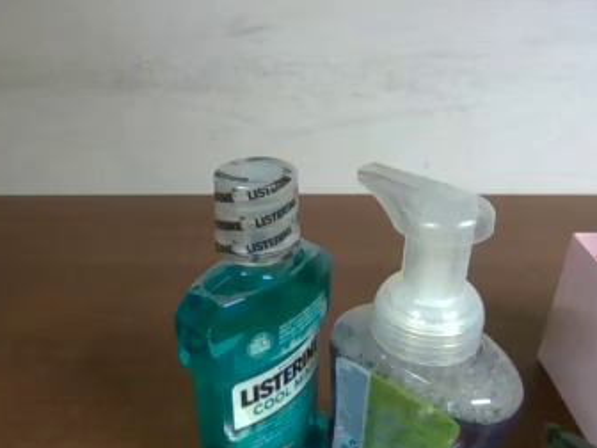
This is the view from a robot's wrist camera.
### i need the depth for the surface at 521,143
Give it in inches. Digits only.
24.0

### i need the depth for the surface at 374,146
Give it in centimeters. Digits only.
61.1

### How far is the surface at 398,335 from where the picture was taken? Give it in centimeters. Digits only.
22.1

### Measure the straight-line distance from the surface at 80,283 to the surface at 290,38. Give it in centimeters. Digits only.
30.0

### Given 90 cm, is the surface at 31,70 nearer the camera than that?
yes

